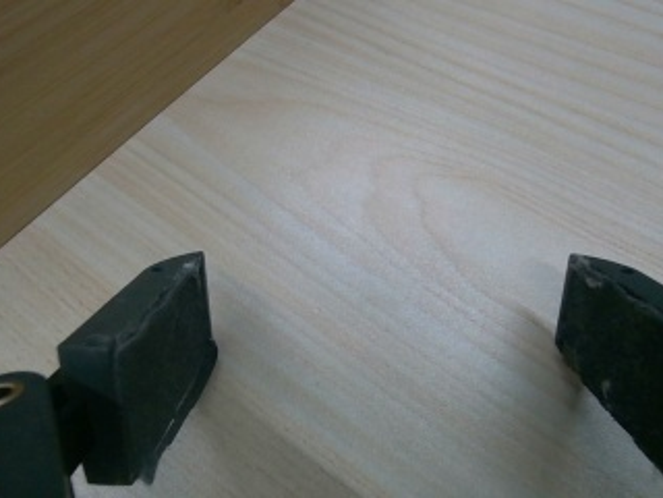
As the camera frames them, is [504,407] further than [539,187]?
No

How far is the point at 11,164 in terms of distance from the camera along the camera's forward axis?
0.357 feet

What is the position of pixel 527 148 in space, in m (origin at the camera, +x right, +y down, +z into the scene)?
(0.057, -0.029, 0.129)

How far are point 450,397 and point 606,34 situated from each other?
5.45 inches

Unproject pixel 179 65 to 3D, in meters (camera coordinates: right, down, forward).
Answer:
(-0.046, -0.055, 0.136)

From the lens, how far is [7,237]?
11.7cm

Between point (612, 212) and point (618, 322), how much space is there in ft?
0.190

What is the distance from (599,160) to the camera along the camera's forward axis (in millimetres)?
125

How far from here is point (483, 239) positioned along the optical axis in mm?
114

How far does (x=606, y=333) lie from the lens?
0.244ft

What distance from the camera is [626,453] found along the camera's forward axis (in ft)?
0.292

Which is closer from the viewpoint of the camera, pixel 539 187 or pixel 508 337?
pixel 508 337

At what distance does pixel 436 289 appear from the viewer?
10.8cm

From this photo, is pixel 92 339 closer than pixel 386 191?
Yes

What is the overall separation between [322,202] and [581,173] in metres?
0.073

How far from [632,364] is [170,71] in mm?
136

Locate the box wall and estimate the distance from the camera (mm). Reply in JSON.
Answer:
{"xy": [19, 115], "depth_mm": 105}

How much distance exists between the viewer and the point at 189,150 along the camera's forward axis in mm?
132
